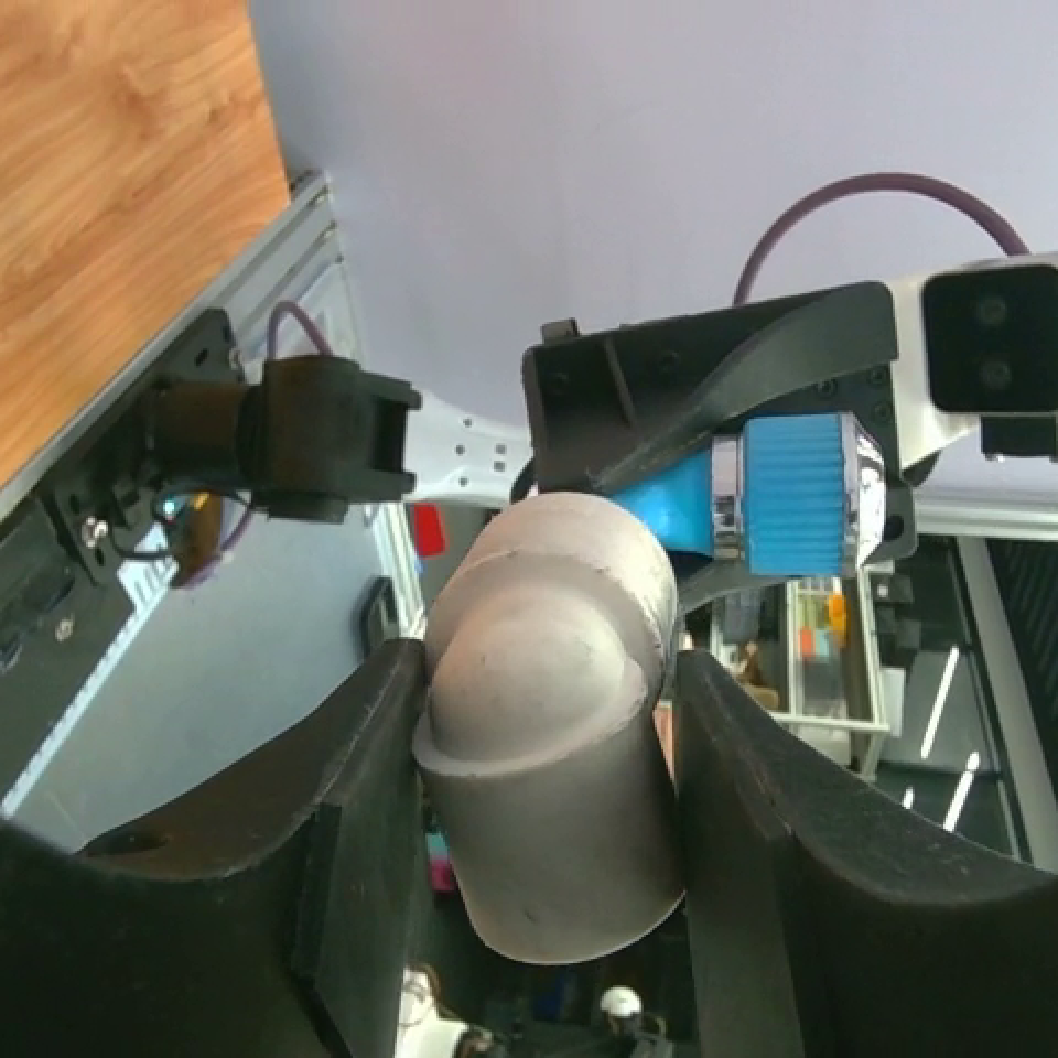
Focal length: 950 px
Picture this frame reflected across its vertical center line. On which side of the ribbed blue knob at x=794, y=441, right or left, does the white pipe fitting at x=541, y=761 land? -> right
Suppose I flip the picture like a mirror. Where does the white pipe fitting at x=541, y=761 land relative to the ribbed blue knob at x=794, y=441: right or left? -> right
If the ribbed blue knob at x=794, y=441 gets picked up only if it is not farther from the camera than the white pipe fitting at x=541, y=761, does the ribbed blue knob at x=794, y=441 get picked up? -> no
